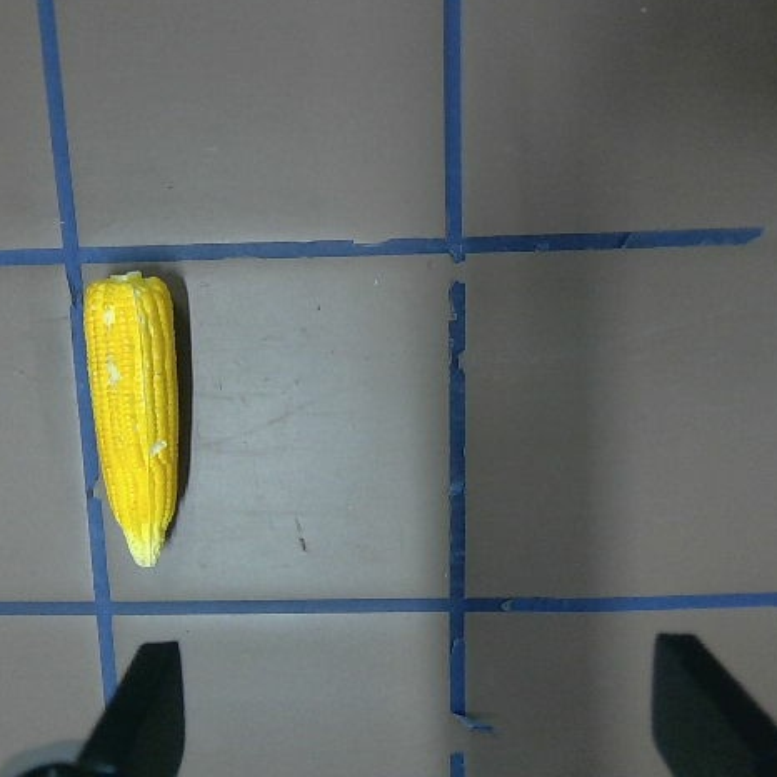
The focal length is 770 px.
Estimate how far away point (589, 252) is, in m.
0.47
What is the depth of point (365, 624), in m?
0.53
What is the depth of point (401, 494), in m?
0.51
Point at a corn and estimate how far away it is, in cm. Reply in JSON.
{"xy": [125, 309], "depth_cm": 44.3}
